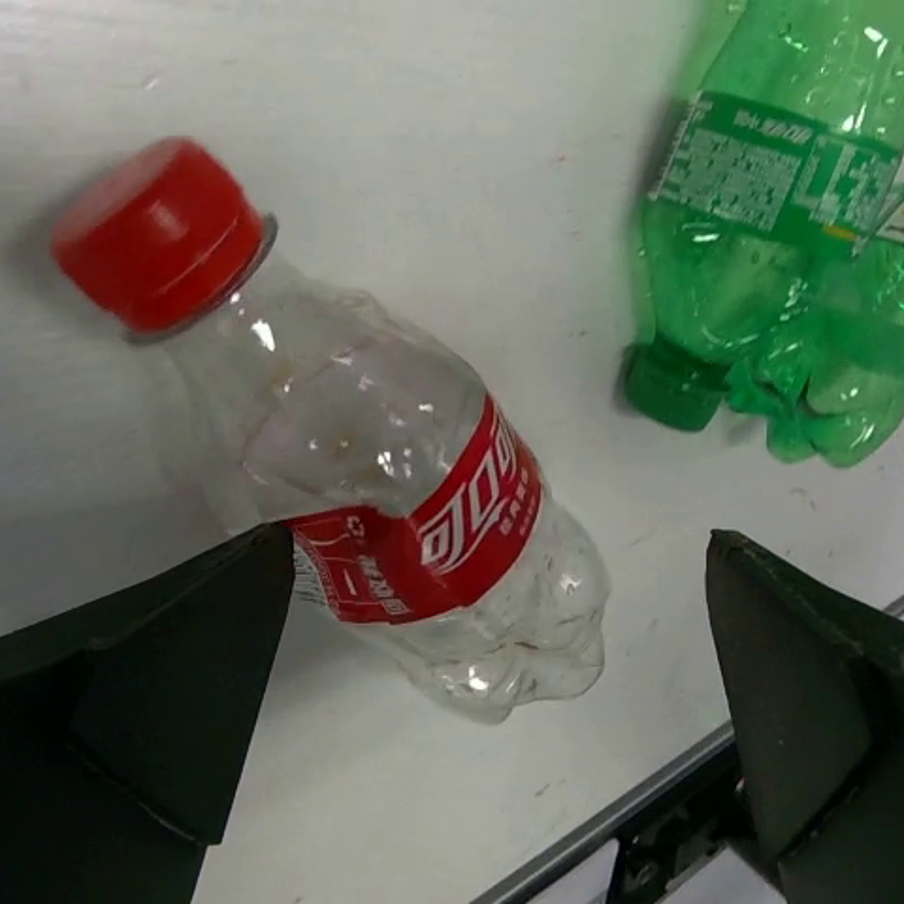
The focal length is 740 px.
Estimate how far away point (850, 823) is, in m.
0.082
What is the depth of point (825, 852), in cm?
8.9
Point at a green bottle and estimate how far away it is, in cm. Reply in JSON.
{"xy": [776, 177], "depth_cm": 19.0}
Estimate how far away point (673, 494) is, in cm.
29.3
